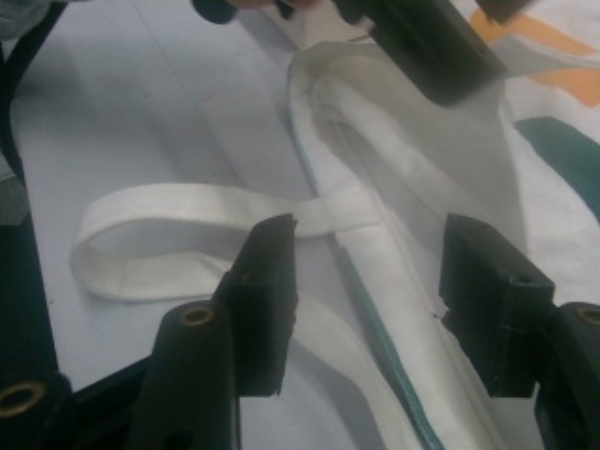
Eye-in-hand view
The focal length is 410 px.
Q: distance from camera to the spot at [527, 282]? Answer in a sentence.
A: The spot at [527, 282] appears at a camera distance of 2.7 inches.
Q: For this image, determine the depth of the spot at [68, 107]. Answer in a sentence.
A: In this image, the depth of the spot at [68, 107] is roughly 11.3 inches.
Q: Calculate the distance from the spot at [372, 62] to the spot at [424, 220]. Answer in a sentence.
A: The spot at [424, 220] lies at a distance from the spot at [372, 62] of about 3.8 inches.
